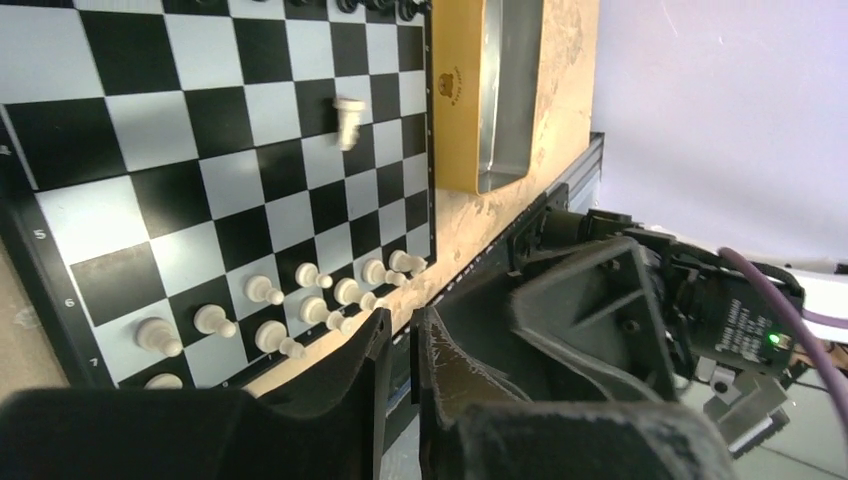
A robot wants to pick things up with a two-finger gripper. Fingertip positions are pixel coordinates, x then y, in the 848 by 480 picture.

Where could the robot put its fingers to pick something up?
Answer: [[122, 393], [189, 283]]

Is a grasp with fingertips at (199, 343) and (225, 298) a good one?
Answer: Yes

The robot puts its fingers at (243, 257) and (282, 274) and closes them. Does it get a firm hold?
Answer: No

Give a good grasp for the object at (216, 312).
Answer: [[169, 338], [254, 307]]

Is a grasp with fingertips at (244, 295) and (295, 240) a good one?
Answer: No

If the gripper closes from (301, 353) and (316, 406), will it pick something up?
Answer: No

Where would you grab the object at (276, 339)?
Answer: [[247, 366], [295, 310]]

